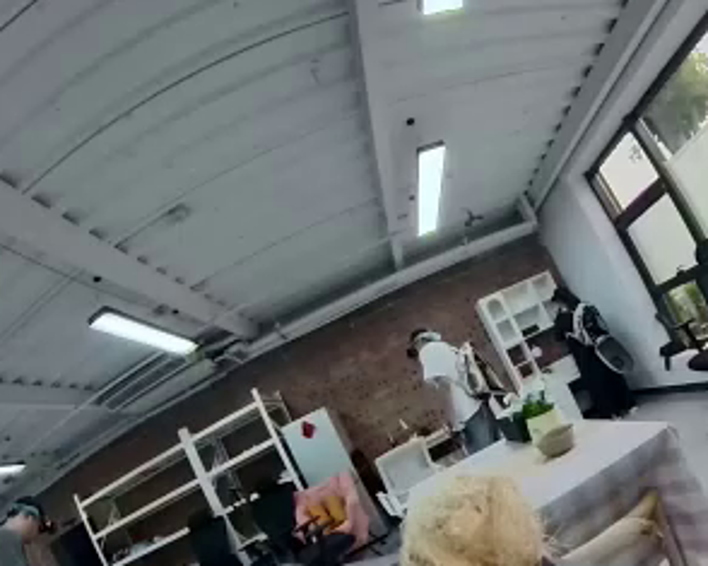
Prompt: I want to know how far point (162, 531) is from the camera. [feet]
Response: 11.9 feet

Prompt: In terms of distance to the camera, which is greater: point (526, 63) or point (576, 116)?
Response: point (576, 116)

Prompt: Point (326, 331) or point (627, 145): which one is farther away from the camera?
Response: point (326, 331)

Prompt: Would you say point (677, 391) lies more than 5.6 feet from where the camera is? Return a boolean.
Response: true

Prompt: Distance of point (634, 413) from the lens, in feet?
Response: 8.9 feet

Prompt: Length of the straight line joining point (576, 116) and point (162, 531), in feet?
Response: 20.0 feet

